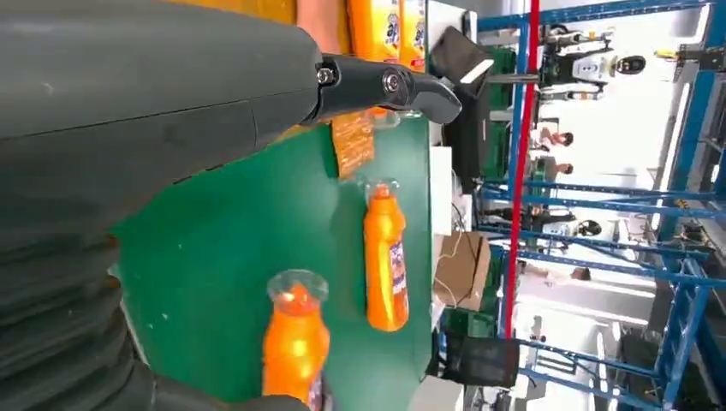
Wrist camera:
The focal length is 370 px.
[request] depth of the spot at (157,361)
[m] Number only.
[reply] 0.334
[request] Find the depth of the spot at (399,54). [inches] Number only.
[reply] 22.8
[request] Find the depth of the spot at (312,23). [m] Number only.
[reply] 0.470
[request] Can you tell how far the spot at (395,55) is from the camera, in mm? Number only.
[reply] 559
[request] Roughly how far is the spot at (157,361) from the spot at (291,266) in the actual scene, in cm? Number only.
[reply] 19.7
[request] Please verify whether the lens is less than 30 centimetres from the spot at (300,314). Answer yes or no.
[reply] No.
